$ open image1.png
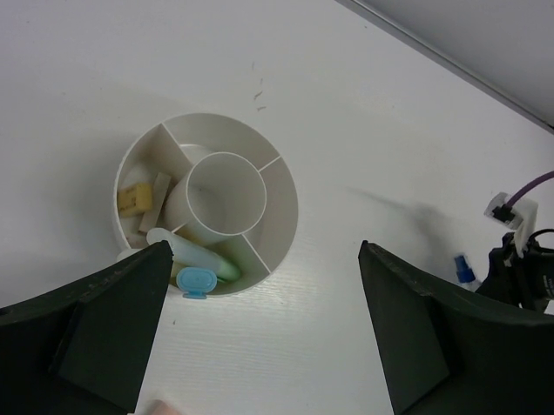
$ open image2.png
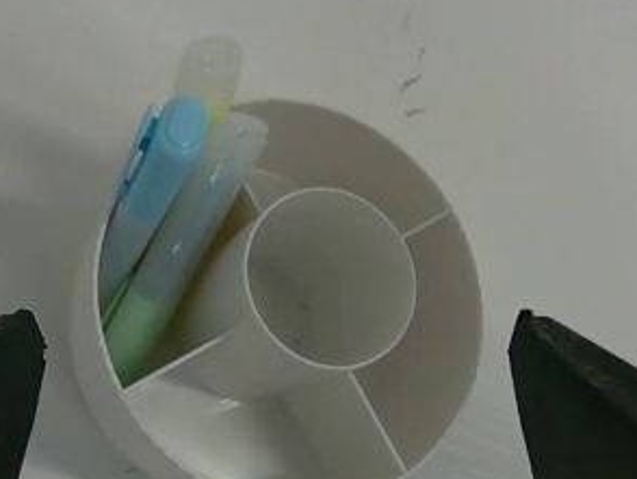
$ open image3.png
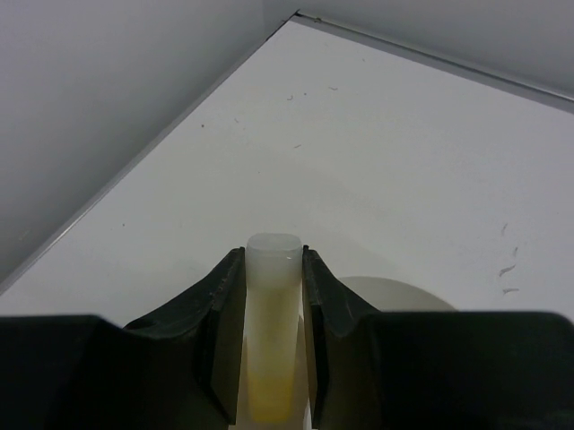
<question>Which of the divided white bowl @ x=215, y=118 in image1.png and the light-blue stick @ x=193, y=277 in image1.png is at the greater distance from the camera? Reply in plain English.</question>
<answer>Looks like the divided white bowl.</answer>
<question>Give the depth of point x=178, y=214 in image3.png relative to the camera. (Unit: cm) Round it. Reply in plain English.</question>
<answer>Roughly 33 centimetres.</answer>
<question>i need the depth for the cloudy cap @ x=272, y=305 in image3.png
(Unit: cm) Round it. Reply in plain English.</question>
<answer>It's roughly 15 centimetres from the lens.</answer>
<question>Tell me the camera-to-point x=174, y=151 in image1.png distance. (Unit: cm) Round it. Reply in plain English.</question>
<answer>Roughly 26 centimetres.</answer>
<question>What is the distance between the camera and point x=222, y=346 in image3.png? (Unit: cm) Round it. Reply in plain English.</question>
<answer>Estimated at 9 centimetres.</answer>
